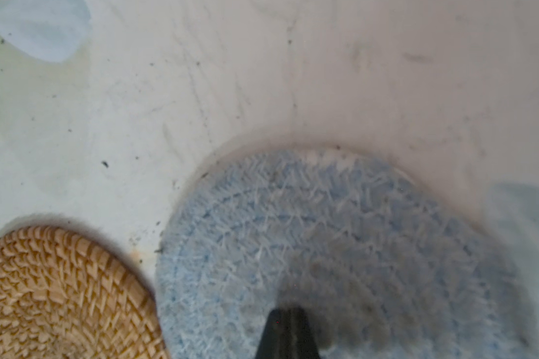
Which ways, and how much each, should the gripper shift so its fingertips land on the grey-blue woven round at (333,260)?
1.4 centimeters right / 1.8 centimeters up / 0.6 centimeters forward.
